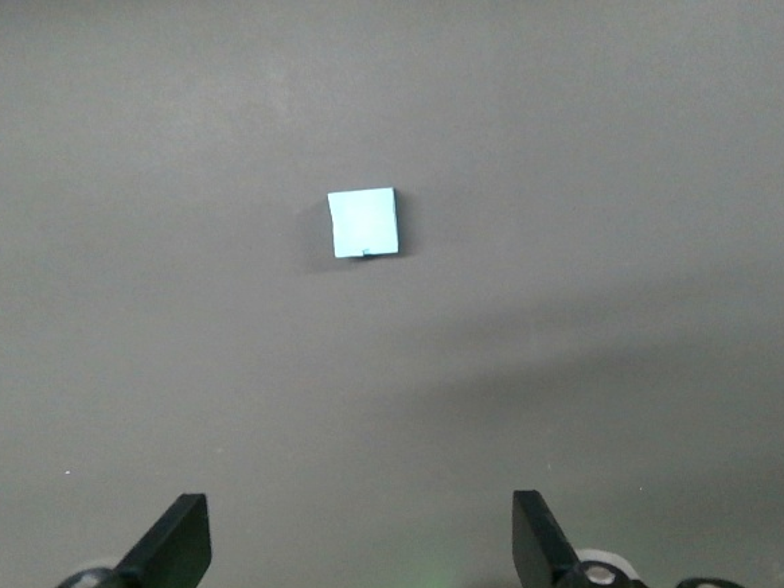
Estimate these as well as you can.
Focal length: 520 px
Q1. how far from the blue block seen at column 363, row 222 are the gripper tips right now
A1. 0.362 meters

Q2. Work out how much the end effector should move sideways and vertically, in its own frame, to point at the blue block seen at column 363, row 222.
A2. left: 0.020 meters / up: 0.132 meters

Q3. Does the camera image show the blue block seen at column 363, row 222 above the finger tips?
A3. yes

